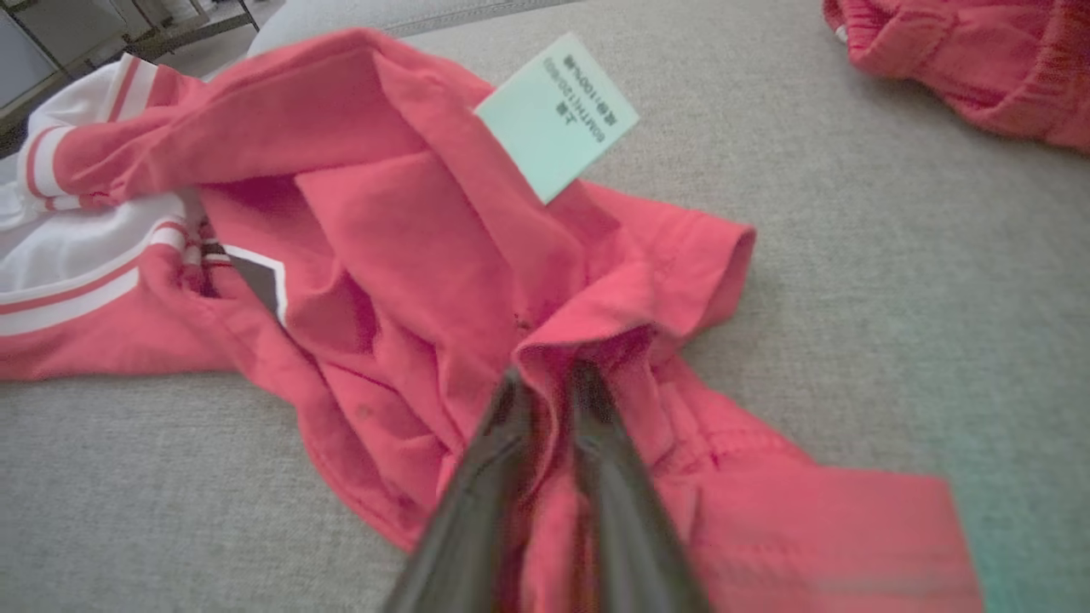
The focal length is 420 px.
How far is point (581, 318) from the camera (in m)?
0.089
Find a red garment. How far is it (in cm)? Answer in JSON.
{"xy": [429, 279], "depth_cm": 10.4}
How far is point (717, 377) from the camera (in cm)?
10.3
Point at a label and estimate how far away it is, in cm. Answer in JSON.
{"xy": [558, 113], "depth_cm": 10.4}
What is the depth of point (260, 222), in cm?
12.7
